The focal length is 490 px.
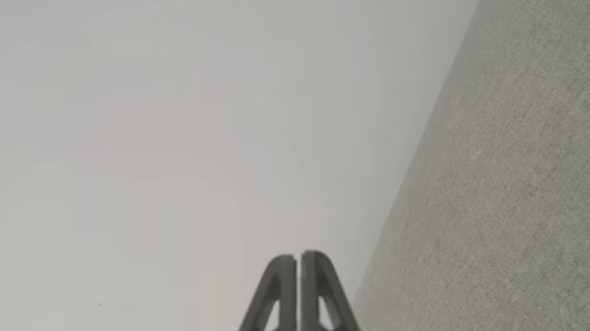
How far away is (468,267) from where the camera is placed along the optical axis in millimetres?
289

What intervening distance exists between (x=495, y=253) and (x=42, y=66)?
0.46 metres

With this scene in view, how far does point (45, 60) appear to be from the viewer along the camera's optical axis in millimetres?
495

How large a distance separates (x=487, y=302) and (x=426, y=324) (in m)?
0.07

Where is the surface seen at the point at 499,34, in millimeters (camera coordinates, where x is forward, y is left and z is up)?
(324, -132, 85)

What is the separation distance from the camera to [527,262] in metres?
0.24

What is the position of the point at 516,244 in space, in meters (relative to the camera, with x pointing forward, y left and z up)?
(0.249, -0.112, -0.040)

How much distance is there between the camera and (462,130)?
0.34m

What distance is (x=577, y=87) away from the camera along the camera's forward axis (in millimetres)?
233

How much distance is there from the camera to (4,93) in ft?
1.66

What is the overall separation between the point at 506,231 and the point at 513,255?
1.6 centimetres

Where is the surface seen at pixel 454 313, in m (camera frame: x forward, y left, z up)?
(0.291, -0.095, -0.088)

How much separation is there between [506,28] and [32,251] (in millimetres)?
565

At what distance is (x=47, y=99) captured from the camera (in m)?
0.51

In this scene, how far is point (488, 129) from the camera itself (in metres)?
0.30

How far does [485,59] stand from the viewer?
0.34 m

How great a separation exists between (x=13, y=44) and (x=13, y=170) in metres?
0.14
